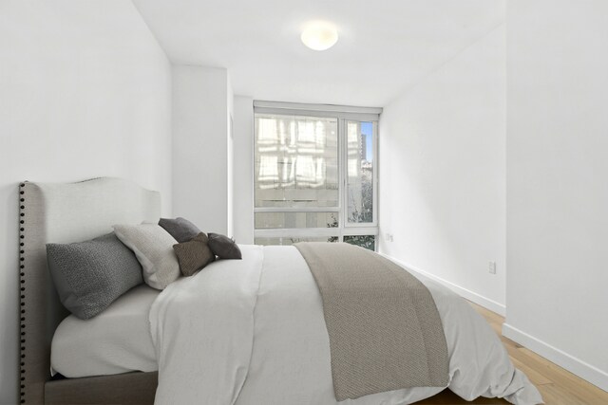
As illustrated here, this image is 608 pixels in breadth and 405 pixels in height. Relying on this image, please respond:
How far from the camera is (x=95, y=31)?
6.83 feet

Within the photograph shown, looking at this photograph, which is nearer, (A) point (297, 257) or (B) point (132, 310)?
(B) point (132, 310)

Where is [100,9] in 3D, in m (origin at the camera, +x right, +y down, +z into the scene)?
(-1.29, -1.23, 2.15)

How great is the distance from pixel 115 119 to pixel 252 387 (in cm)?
196

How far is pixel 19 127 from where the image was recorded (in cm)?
144

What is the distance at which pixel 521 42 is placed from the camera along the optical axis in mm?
2459

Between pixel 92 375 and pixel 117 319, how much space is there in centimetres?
24

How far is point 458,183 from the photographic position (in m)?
3.71

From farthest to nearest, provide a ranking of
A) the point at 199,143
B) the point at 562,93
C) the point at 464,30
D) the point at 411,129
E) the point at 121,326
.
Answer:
the point at 411,129
the point at 199,143
the point at 464,30
the point at 562,93
the point at 121,326

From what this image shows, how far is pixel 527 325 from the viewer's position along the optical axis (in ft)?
7.85

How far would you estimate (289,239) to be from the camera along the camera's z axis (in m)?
5.60

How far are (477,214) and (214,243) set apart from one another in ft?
8.53

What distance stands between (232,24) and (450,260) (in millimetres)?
3301

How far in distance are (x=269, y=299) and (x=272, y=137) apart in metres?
4.18

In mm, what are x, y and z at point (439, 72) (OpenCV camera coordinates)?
(1611, -1549, 4035)

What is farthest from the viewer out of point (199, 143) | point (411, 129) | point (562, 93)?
point (411, 129)

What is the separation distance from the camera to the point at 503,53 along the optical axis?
10.00 feet

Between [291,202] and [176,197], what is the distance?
2.07 m

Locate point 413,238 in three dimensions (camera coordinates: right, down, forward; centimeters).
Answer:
(150, 49, 464)

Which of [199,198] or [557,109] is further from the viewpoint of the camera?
[199,198]

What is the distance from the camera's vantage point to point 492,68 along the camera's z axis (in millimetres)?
3180

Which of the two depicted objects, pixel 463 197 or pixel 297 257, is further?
pixel 463 197

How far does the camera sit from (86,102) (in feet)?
6.46
